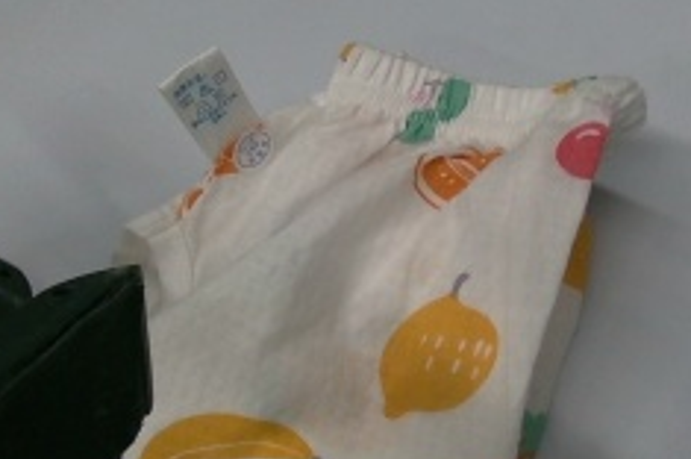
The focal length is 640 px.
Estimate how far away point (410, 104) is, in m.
0.196
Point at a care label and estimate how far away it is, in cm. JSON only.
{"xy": [210, 101], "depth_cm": 18.7}
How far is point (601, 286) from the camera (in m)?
0.171
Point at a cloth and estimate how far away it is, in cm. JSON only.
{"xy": [407, 342], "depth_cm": 16.1}
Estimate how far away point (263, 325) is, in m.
0.160
